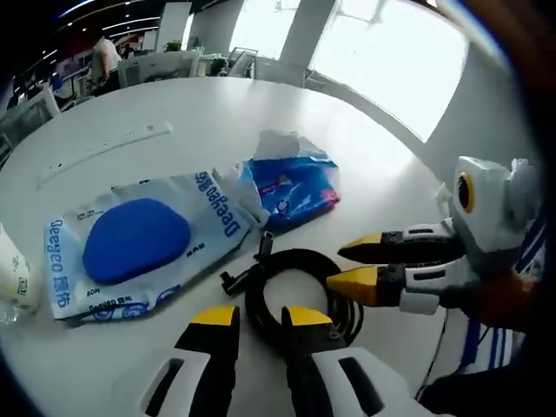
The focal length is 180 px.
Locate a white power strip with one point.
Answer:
[103, 153]

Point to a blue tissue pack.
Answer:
(290, 184)

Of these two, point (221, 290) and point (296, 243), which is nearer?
point (221, 290)

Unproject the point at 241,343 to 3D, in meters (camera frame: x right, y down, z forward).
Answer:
(-0.023, 0.102, 0.127)

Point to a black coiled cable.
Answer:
[294, 258]

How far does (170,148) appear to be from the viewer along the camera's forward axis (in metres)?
0.245

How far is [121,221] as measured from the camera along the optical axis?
0.144 meters

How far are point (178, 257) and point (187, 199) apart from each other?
0.074 m

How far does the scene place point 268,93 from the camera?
20.24 inches

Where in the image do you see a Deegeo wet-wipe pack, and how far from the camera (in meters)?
(140,243), 0.141 meters

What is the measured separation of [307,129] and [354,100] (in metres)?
2.000

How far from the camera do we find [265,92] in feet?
1.682

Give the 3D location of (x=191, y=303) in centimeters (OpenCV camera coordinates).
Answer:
(-6.7, 7.1, 13.7)

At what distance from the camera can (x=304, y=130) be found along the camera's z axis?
1.225 feet

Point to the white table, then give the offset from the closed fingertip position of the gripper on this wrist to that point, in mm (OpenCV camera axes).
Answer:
(182, 104), offset (-210, -336, 228)

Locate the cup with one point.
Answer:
(13, 279)

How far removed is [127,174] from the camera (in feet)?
0.650

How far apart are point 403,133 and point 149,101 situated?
2.090m

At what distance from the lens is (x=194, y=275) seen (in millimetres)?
150

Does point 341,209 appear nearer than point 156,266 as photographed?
No

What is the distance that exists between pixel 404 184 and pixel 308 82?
7.454 feet

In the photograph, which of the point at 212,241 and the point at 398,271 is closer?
the point at 398,271

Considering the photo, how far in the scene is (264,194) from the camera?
0.188 metres
